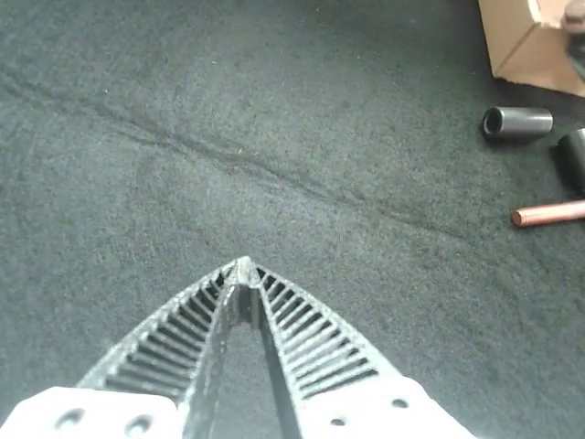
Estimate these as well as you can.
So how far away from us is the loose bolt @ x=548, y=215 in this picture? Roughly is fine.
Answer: 8 inches
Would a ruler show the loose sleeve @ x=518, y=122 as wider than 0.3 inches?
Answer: yes
